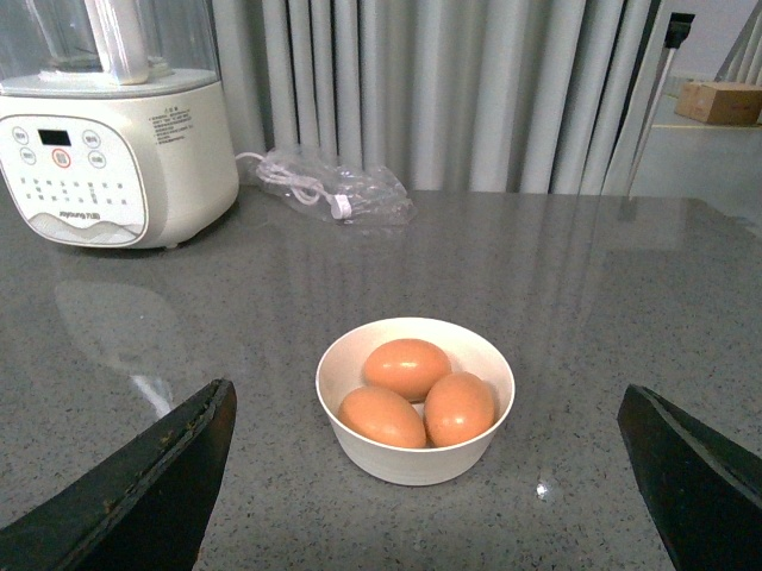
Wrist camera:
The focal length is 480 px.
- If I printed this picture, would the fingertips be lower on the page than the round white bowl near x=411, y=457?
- No.
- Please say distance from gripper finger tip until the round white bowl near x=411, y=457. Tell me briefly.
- Looks like 164 millimeters.
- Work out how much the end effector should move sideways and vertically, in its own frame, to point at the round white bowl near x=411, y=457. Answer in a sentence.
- You'd move 7 millimeters right and 132 millimeters down.
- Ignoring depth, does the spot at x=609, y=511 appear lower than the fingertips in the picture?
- Yes.
